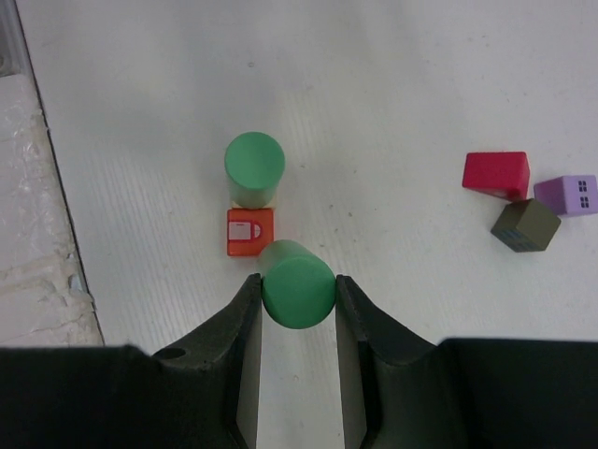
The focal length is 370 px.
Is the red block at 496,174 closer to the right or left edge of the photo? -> right
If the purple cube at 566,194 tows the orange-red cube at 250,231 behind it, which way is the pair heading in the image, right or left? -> right
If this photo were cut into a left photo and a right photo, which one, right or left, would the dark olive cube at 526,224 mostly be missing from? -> left
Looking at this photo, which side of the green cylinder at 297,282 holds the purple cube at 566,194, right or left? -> right
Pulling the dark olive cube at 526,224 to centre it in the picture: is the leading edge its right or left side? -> left
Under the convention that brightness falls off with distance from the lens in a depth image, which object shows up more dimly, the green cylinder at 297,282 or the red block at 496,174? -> the red block
